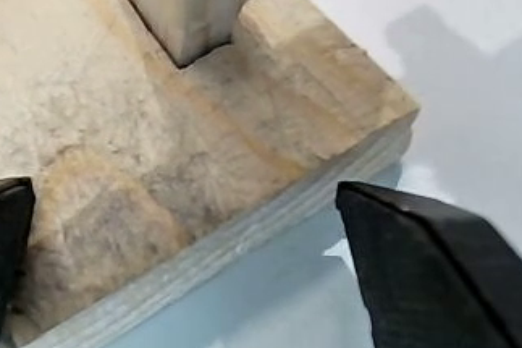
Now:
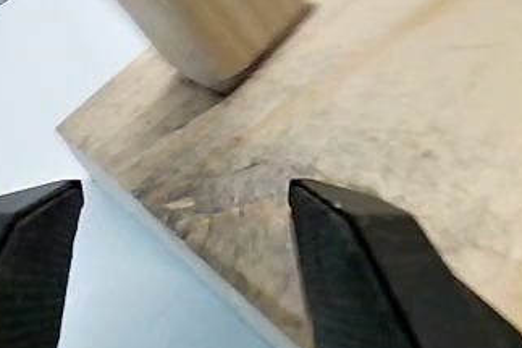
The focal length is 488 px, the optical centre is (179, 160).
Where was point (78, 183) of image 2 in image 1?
on the gripper
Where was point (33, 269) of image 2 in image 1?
on the gripper
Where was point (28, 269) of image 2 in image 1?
on the gripper
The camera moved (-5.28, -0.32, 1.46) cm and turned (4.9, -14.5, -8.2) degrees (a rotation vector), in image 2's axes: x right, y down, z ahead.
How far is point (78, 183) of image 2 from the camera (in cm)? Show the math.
Same point in image 1: it moves with the camera, so can't triangulate
Depth ≈ 10.0 cm
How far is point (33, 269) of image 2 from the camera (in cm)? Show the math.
Same point in image 1: it moves with the camera, so can't triangulate
Depth ≈ 7.6 cm
